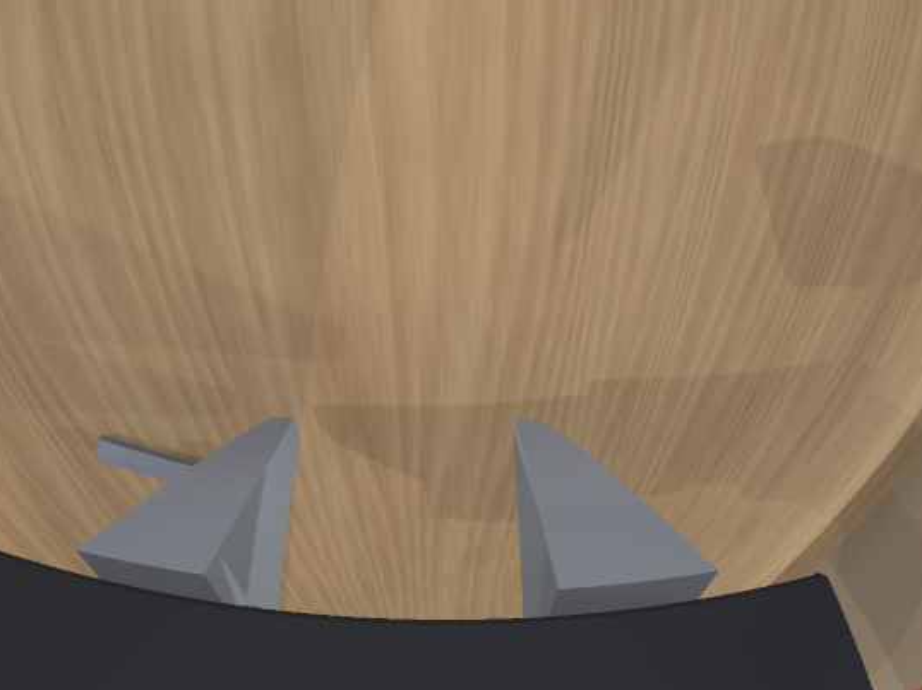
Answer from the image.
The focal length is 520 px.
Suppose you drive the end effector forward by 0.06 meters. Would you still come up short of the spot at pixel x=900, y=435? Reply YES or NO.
YES

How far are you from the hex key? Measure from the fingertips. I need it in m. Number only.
0.071

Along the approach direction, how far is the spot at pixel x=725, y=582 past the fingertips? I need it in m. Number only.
0.106

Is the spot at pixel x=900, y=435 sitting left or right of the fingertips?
right

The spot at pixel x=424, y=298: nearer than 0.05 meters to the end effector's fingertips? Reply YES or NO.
YES

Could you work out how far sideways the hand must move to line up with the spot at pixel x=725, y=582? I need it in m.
right 0.262

